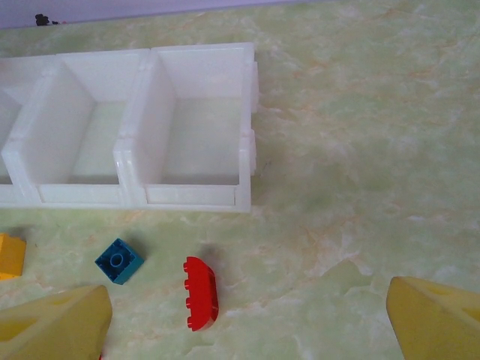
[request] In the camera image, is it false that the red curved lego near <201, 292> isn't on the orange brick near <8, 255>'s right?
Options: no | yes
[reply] yes
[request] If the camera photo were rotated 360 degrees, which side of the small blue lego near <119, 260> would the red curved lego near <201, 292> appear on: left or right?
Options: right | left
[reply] right
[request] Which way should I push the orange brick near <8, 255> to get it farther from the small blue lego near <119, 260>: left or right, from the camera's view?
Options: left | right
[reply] left
